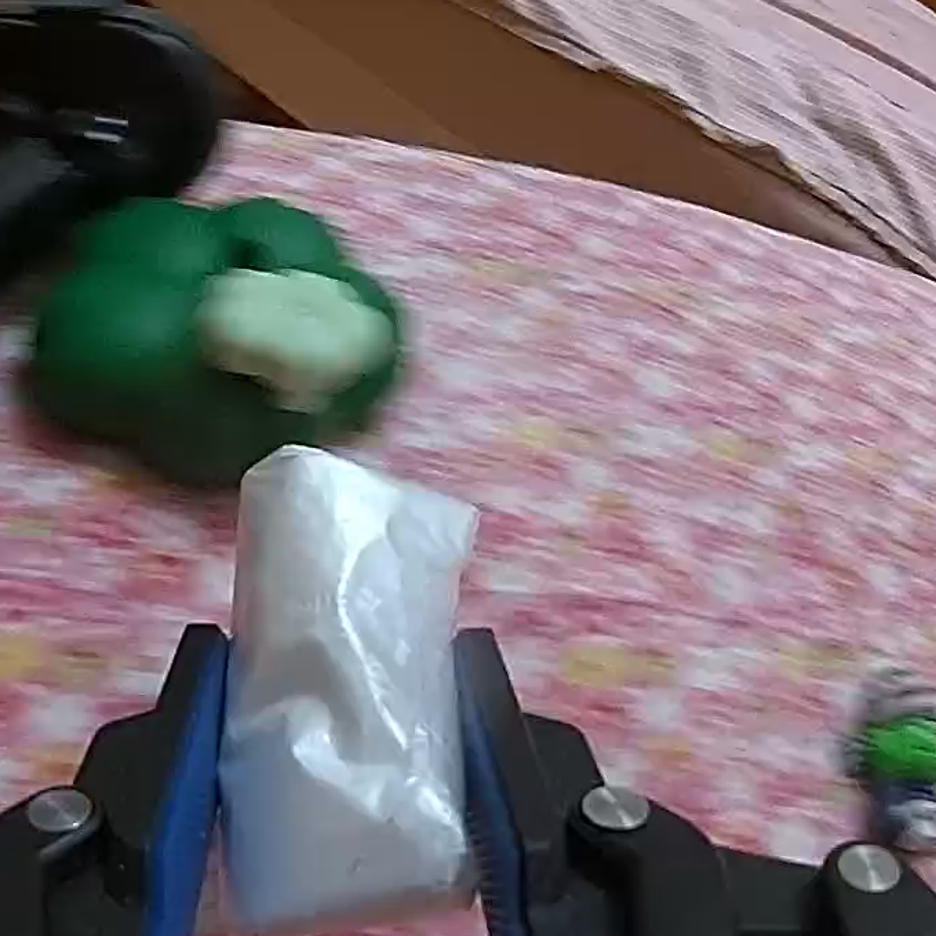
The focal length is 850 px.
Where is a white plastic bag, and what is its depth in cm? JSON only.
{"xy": [341, 731], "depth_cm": 9.7}
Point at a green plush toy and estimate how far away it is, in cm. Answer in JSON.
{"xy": [203, 339], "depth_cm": 17.5}
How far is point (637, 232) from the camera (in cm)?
29.6
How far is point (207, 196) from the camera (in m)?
0.265
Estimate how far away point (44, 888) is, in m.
0.065
